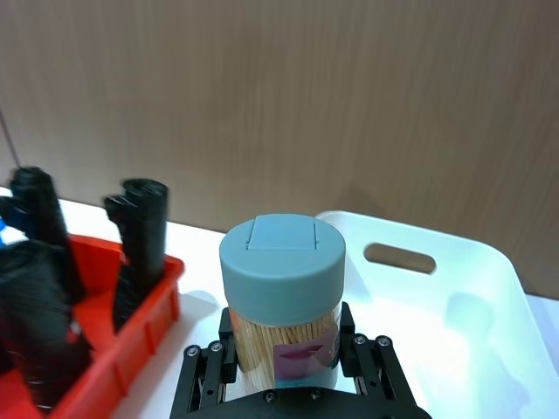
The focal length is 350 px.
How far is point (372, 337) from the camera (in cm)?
37.4
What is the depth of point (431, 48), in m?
0.35
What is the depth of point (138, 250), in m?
0.32
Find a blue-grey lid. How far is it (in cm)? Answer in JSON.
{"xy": [282, 259], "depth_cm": 10.7}
